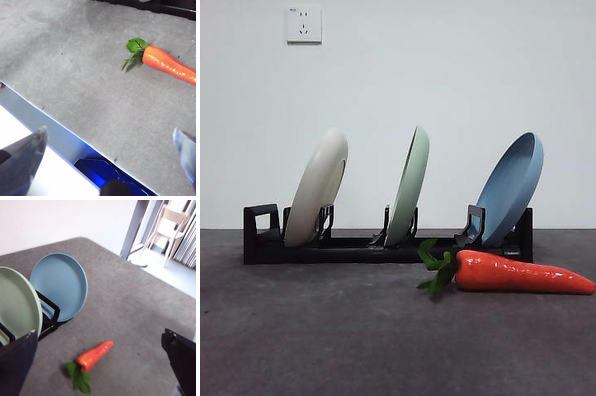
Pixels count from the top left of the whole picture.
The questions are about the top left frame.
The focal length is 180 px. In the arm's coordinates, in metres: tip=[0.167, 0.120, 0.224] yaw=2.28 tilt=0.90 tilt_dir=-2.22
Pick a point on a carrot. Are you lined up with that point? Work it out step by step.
Carrot: at (172, 67)
Going straight down, the gripper lands at: (143, 171)
Offset right in the image: about 0.074 m
Offset up in the image: about 0.186 m
Image right, in the arm's axes = (cos(yaw), sin(yaw)) = (cos(2.28), sin(2.28)) = (-0.651, 0.759)
Image up, in the arm's axes = (-sin(yaw), cos(yaw)) = (-0.759, -0.651)
Move = offset right * image right + offset up * image up = 0.074 * (-0.651, 0.759) + 0.186 * (-0.759, -0.651) = (-0.189, -0.065) m
Goal = tip + move = (0.167, 0.120) + (-0.189, -0.065) = (-0.022, 0.055) m
Length of the move = sqrt((-0.189)^2 + (-0.065)^2) = 0.200 m
Lined up (within 0.02 m)? 0.200 >= 0.02, so no
